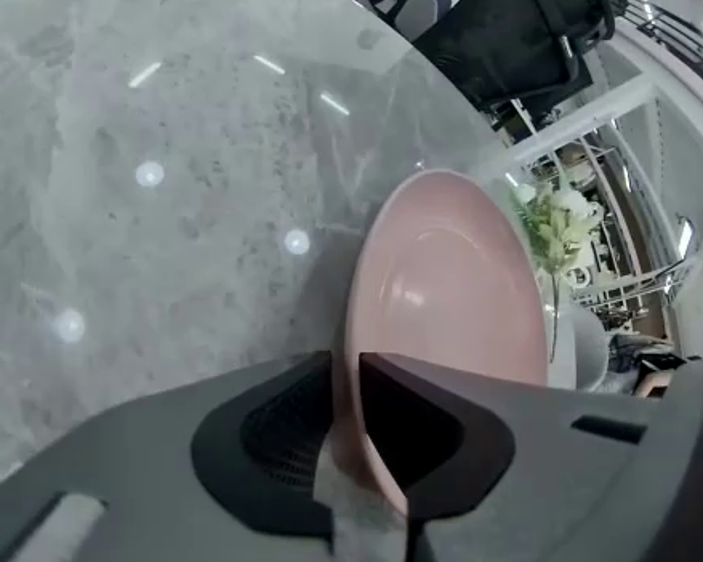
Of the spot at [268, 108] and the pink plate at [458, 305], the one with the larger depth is the pink plate at [458, 305].
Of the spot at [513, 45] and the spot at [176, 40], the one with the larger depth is the spot at [513, 45].
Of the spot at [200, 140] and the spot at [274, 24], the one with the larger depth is the spot at [274, 24].
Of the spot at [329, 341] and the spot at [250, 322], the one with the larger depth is the spot at [329, 341].
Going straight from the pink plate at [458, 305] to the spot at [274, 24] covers 290 millimeters.
